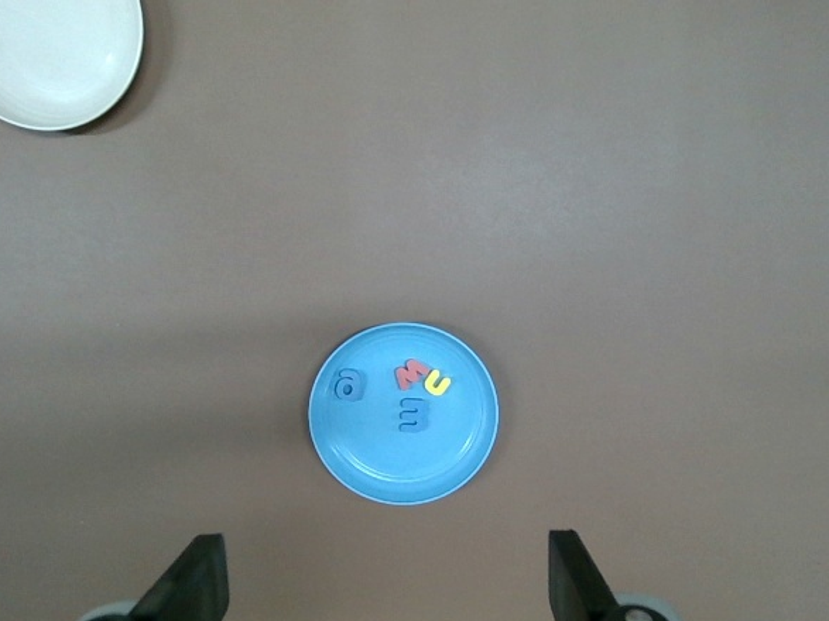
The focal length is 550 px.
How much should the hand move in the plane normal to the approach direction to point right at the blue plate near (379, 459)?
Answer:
Go 3.5 cm left and 11.8 cm down.
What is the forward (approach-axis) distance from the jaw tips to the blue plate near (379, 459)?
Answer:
About 42.0 cm.
